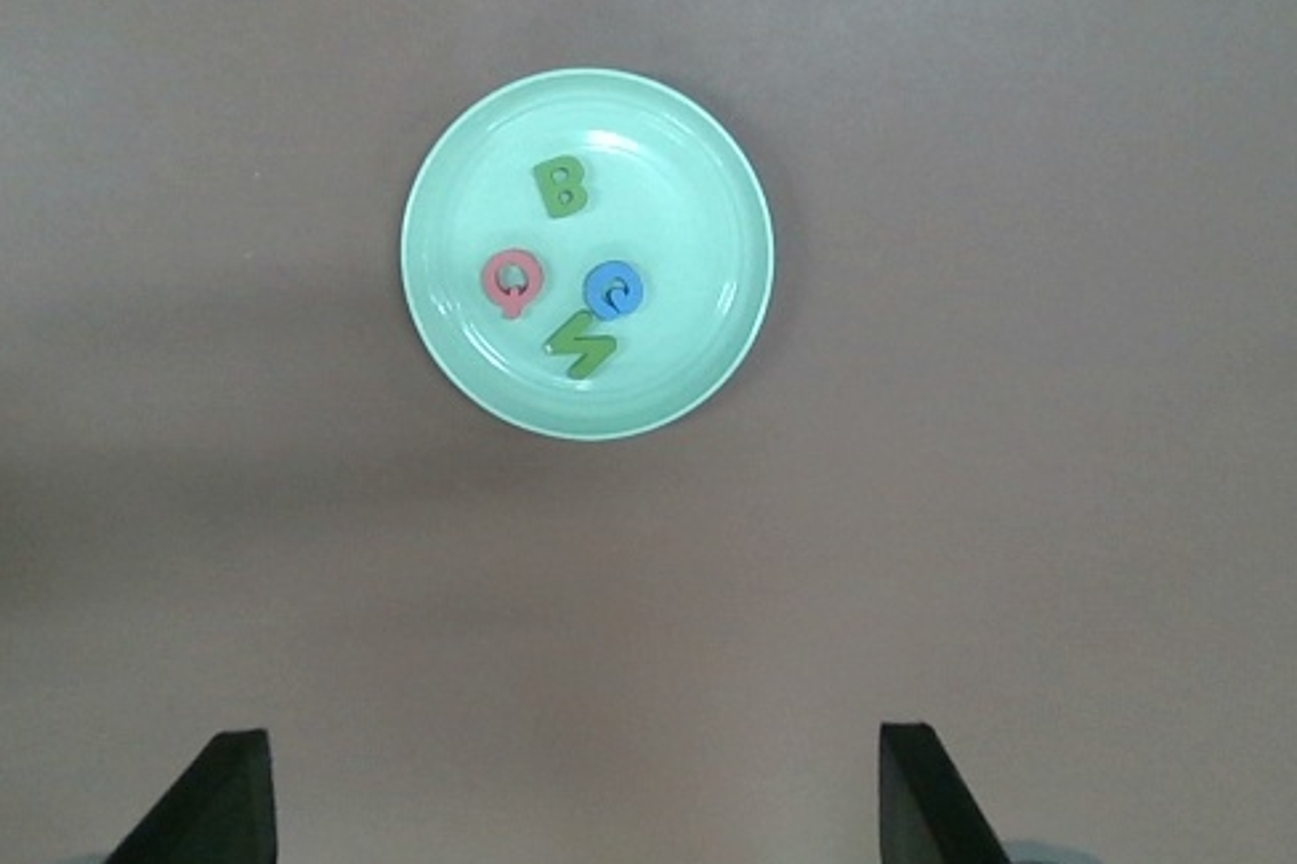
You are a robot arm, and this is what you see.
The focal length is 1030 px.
**Question:** the mint plate near <453, 328>, width
Measure in centimetres. A rough figure will do.
**Answer:** Side to side, the width of the mint plate near <453, 328> is about 20 centimetres.

**Question:** distance from camera to the mint plate near <453, 328> in centimetres? A rough figure will do.
**Answer:** As far as I can tell, the mint plate near <453, 328> is 57 centimetres from the camera.

